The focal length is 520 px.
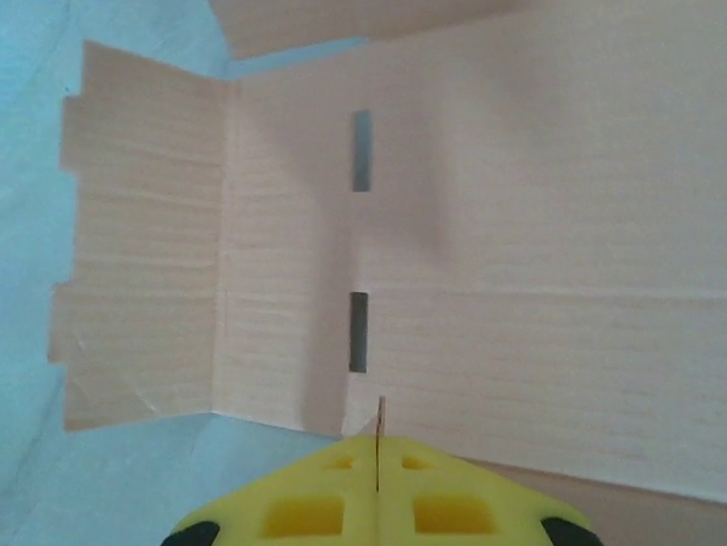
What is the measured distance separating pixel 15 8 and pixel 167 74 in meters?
0.252

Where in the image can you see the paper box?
[487,216]

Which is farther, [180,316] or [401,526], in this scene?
[180,316]

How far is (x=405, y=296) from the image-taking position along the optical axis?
129 millimetres

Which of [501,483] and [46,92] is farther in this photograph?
[46,92]

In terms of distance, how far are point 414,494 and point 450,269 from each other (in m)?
0.064

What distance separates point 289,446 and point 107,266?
67 millimetres

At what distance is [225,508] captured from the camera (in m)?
0.066

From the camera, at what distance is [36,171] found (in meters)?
0.238

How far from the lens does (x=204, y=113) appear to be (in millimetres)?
152

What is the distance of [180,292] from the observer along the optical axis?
14.7cm

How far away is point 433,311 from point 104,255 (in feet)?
0.276

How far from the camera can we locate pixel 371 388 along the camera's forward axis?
5.12 inches

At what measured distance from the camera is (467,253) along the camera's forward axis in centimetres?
12.3

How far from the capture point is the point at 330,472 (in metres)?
0.077

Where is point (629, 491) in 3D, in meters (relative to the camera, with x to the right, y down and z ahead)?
(0.054, 0.044, 0.102)

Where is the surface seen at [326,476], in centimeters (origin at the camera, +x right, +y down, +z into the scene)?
(-0.5, 2.9, 7.5)

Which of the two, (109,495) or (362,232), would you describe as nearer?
(362,232)
